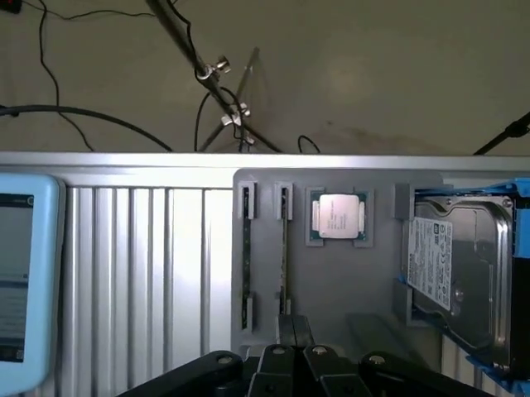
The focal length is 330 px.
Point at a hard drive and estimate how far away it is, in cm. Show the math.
Position in the image: (468, 272)
Opposite edges: (468, 189), (468, 352)
Apparent size = 352 - 189 = 163 px
Physical size ≈ 10.5 cm
Distance from the camera = focal length * physical size / apparent size = 330 * 10.5 / 163 = 21.3 cm
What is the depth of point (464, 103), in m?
1.156
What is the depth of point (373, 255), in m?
0.323
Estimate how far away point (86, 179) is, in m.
0.342
